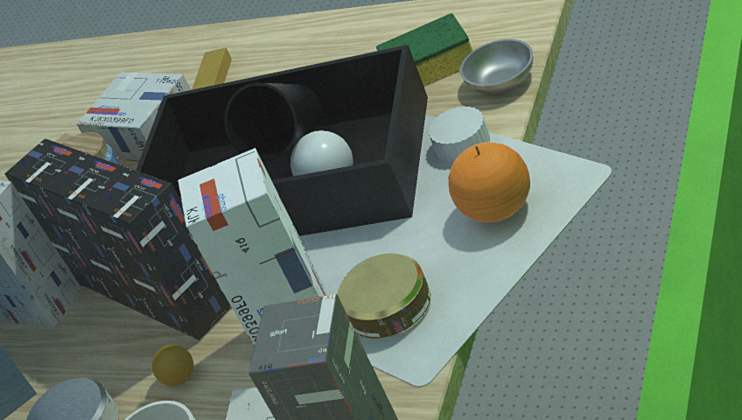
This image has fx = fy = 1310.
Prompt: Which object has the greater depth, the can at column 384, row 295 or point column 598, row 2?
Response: Point column 598, row 2

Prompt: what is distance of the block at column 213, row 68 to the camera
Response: Roughly 5.4 ft

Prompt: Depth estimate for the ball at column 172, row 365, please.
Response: Roughly 4.1 ft

